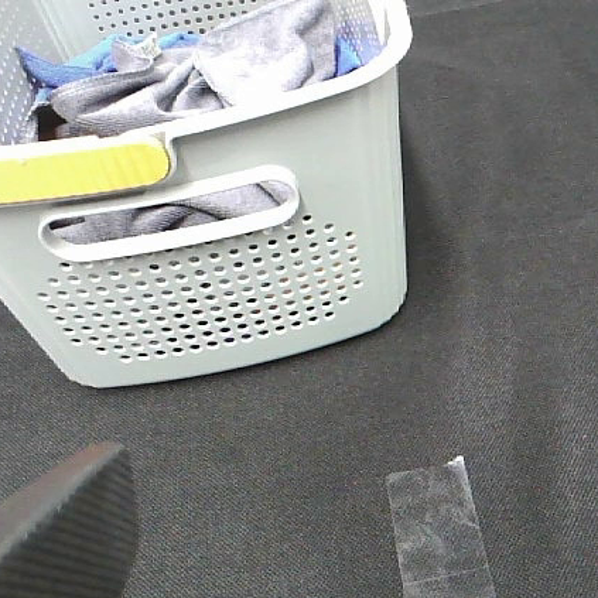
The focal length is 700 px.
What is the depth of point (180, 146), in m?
0.301
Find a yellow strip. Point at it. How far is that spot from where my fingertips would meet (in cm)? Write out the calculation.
Where the fingertips would meet: pixel (388, 491), depth ≈ 12.1 cm
Yellow strip: pixel (85, 166), depth ≈ 29.6 cm
Ahead = object depth - fingertip depth = 29.6 - 12.1 = 17.5 cm
Right of the fingertips ≈ -12.8 cm
Down from the fingertips ≈ -9.2 cm
Straight-line distance = sqrt(ahead^2 + right^2 + down^2) = sqrt(17.5^2 + (-12.8)^2 + (-9.2)^2) = 23.6 cm
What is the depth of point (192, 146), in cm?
30.3
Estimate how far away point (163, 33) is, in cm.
62.1
